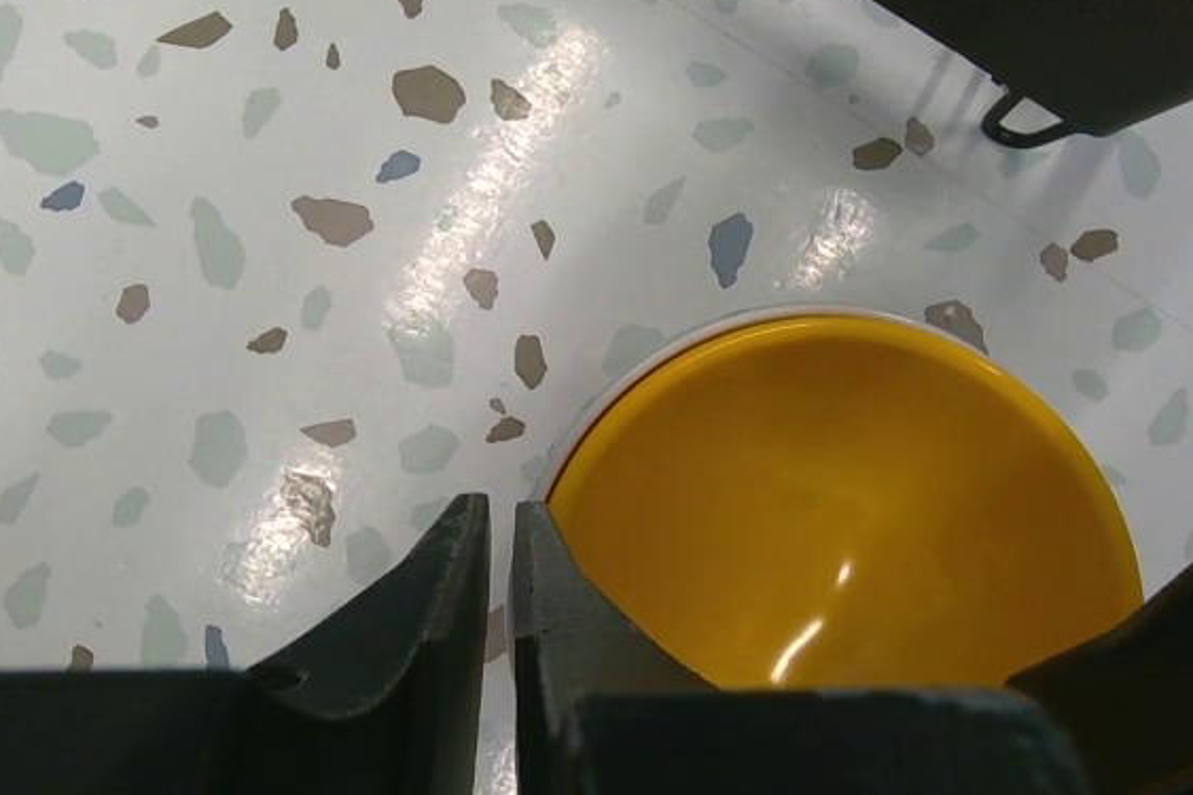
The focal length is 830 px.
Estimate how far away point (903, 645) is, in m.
0.178
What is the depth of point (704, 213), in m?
0.219
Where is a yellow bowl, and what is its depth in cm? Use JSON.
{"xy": [823, 501], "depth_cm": 17.9}
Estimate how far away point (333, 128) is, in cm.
21.3
